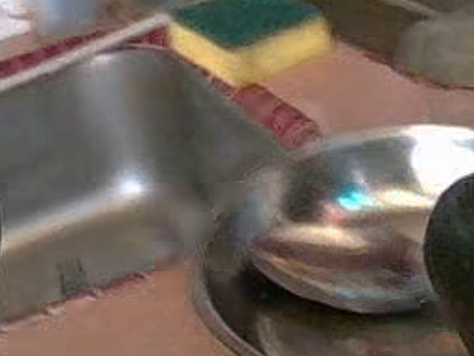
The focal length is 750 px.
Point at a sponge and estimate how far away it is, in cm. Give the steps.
Location: (251, 34)
Opposite edges: (184, 55), (322, 16)
Size in the image = sqrt((322 - 184)^2 + (55 - 16)^2) = 143 px
Actual size: about 9.2 cm
Distance from the camera = focal length * actual size / size in the image = 750 * 9.2 / 143 = 48.3 cm
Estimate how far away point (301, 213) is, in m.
0.28
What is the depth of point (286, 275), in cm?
25.7
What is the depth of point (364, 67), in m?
0.42
